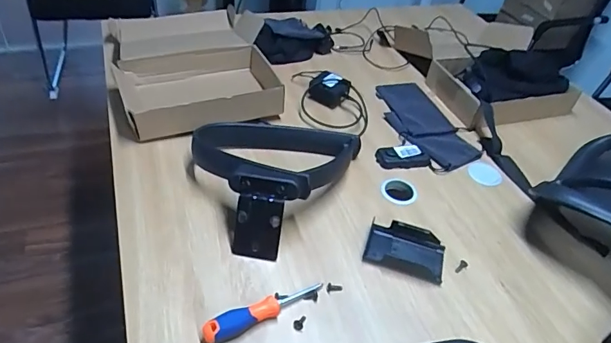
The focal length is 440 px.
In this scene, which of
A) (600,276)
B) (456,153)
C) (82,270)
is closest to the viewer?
(600,276)

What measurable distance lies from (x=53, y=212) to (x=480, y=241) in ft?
5.896

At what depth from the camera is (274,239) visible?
2.303 ft

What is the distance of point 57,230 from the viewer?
166.1 centimetres

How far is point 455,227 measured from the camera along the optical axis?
2.642 ft

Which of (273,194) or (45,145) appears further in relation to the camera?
(45,145)

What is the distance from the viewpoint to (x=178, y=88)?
42.92 inches

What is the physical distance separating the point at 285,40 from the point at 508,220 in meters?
0.726

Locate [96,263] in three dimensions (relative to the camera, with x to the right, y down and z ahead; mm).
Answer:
(-733, 324, 1560)

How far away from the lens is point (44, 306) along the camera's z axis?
4.858 feet

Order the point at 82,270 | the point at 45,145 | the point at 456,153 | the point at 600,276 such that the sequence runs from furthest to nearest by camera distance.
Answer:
1. the point at 45,145
2. the point at 82,270
3. the point at 456,153
4. the point at 600,276

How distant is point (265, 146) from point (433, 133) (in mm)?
388

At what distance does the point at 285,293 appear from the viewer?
2.164 ft

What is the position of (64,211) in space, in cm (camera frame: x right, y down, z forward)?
(-103.9, 17.3, 191.6)

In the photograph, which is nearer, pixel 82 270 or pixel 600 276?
pixel 600 276

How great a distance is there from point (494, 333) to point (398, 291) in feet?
0.485

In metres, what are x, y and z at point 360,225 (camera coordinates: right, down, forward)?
(0.095, 0.094, 0.768)

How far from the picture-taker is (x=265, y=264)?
0.700m

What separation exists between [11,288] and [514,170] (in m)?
1.626

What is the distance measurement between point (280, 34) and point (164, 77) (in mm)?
339

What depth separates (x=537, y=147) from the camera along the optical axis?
98.9 centimetres

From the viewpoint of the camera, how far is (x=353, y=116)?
104.9cm

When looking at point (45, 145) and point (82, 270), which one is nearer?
point (82, 270)
